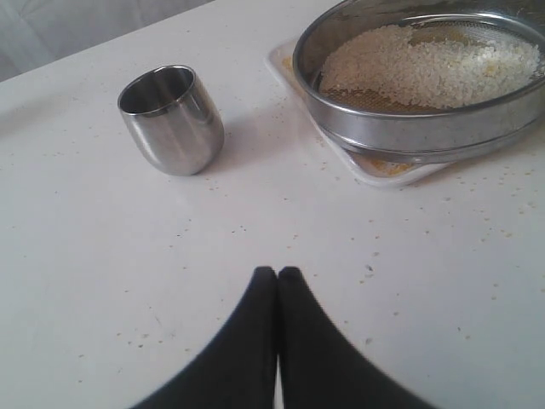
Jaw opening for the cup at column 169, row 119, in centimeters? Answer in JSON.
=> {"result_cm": 7.1}
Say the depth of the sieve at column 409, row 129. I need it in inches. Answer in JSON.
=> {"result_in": 10.5}
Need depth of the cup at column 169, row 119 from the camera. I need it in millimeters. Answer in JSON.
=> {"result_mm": 320}
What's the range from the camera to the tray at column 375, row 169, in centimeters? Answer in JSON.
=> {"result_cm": 31.9}
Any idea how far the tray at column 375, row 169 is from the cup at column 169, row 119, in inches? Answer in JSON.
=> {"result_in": 6.3}
